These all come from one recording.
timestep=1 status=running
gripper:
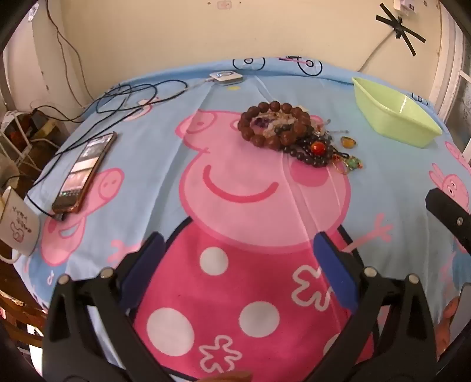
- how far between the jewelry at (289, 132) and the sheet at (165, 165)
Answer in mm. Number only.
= 148
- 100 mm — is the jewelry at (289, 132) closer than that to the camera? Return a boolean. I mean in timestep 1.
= False
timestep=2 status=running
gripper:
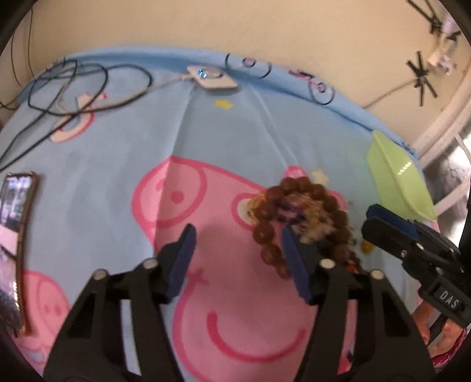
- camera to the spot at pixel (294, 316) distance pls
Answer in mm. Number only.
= 111
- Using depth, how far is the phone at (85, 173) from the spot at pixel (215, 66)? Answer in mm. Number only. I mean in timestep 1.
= 386
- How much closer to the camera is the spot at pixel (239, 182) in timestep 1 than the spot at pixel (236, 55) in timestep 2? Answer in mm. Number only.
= 80
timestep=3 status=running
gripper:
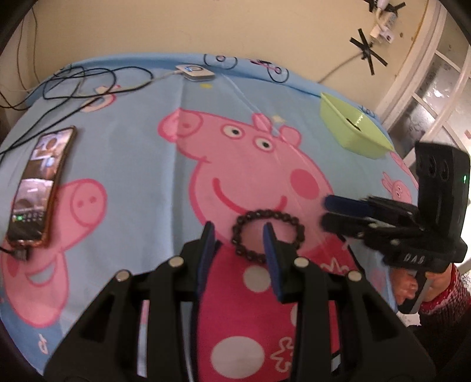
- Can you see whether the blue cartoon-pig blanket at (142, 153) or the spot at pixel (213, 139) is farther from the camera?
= spot at pixel (213, 139)
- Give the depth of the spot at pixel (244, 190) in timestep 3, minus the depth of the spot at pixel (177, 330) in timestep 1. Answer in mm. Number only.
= 87
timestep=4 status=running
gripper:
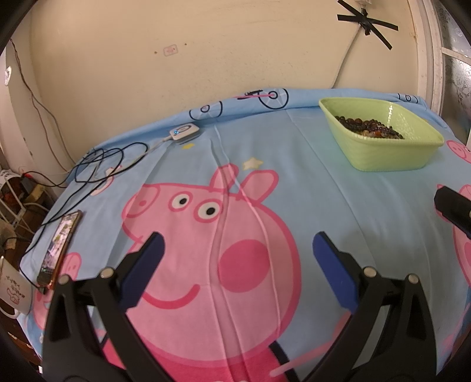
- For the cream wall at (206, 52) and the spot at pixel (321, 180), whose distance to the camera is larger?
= cream wall at (206, 52)
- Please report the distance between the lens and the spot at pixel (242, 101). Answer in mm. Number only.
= 370
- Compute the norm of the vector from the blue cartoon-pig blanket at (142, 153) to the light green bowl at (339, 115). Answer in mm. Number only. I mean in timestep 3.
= 327
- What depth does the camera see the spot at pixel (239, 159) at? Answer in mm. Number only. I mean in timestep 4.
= 256
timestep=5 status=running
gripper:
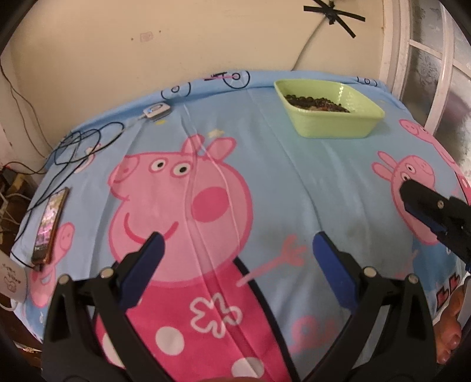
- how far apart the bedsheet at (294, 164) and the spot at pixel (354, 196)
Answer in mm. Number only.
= 86
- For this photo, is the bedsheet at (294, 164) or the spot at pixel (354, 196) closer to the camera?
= spot at pixel (354, 196)
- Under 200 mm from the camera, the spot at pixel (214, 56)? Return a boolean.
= False
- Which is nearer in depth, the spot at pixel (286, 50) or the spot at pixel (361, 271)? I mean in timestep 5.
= spot at pixel (361, 271)
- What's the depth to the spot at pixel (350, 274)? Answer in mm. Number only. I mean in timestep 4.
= 64
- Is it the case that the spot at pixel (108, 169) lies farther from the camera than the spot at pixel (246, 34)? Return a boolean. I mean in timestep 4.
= True
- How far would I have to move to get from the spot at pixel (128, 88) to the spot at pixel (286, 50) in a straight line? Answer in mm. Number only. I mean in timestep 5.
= 447
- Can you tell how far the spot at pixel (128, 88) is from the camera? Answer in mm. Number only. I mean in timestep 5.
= 385
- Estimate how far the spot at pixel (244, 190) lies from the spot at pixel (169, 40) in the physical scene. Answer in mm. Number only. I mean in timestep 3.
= 414
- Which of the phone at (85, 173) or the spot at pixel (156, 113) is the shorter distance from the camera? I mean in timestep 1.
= phone at (85, 173)
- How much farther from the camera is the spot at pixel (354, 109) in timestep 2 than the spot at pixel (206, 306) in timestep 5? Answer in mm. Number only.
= 204
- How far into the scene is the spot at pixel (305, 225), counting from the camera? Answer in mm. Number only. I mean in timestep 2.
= 141
